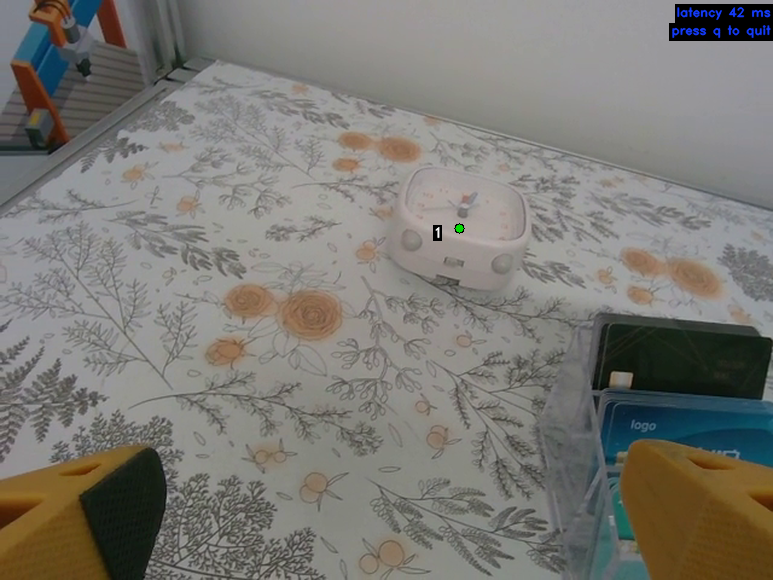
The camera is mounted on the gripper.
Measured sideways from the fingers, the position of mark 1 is 4.6 centimeters right.
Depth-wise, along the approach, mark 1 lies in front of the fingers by 22.8 centimeters.
